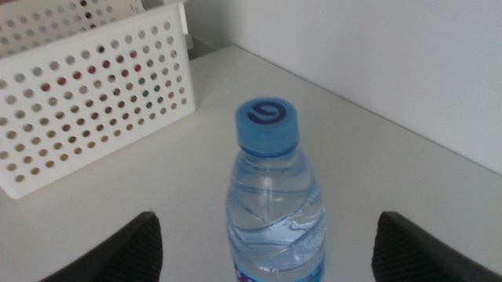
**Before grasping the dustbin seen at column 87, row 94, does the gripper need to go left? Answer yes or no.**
Yes.

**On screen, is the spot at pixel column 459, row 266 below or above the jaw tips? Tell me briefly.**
The spot at pixel column 459, row 266 appears below the jaw tips in the image.

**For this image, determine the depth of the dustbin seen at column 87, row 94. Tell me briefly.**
Depth: 36.4 cm.

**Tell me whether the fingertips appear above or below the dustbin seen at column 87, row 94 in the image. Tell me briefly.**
In the image, the fingertips are below the dustbin seen at column 87, row 94.

